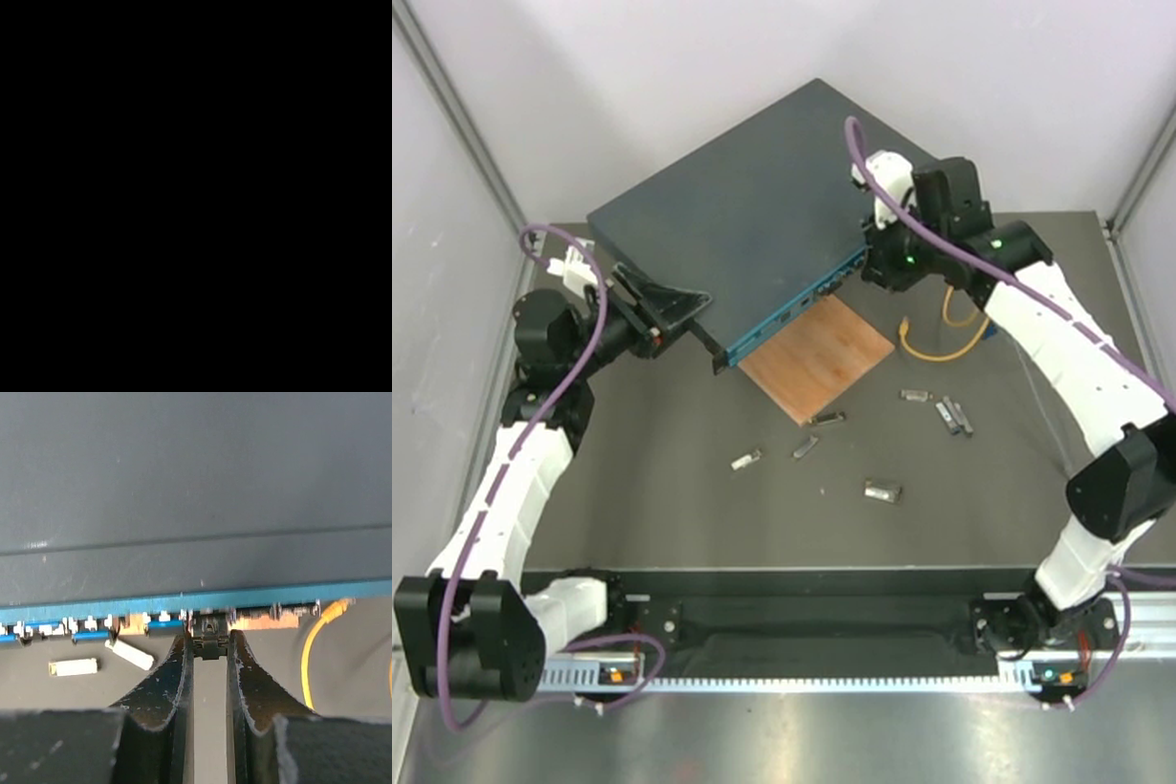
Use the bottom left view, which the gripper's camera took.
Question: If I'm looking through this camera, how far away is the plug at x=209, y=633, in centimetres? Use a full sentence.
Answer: From where the picture was taken, the plug at x=209, y=633 is about 12.4 cm away.

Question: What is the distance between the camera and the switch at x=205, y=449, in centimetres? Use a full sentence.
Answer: From where the picture was taken, the switch at x=205, y=449 is about 11.1 cm away.

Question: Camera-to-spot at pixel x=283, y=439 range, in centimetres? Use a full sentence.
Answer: The z-distance from the camera to the spot at pixel x=283, y=439 is 11.0 cm.

